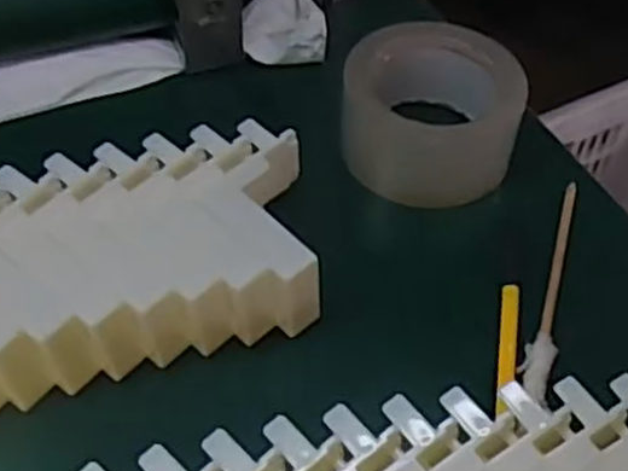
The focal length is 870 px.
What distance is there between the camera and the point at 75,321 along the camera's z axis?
410mm

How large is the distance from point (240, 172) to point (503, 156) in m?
0.171

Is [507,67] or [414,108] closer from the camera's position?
[507,67]

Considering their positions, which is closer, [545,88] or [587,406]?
[587,406]

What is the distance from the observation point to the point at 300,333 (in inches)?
18.47

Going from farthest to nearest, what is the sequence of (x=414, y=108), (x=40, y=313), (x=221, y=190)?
(x=414, y=108) → (x=221, y=190) → (x=40, y=313)

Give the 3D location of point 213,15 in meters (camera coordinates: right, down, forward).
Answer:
(-0.064, -0.141, 0.559)

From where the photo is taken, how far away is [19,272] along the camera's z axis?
1.408 feet

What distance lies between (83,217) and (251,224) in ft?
0.284

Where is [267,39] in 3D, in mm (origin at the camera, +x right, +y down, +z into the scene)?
(-32, -137, 606)

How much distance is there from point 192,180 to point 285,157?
0.182 feet

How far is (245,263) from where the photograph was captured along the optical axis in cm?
42.8

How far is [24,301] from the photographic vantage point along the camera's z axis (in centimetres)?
42.0

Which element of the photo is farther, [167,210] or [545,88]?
[545,88]

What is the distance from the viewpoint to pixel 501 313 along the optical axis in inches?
18.63

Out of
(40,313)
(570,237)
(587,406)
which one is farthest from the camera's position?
(570,237)

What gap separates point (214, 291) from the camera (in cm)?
42.4

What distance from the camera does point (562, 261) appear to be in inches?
19.48

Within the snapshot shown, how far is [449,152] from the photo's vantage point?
0.519 metres

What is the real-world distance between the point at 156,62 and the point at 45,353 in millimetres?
258

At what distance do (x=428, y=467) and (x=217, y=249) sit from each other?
152mm

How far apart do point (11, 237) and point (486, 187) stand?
0.920ft

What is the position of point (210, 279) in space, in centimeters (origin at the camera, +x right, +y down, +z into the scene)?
(-5.0, 2.1, 42.2)
